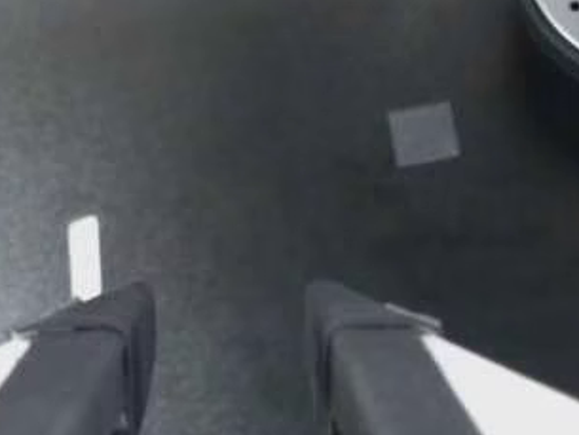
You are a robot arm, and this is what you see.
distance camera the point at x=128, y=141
0.385 meters
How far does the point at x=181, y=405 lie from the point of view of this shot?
0.348 meters
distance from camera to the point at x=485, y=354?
0.343 meters
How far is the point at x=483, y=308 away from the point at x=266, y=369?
0.064 meters
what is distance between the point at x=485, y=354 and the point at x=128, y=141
0.130 meters
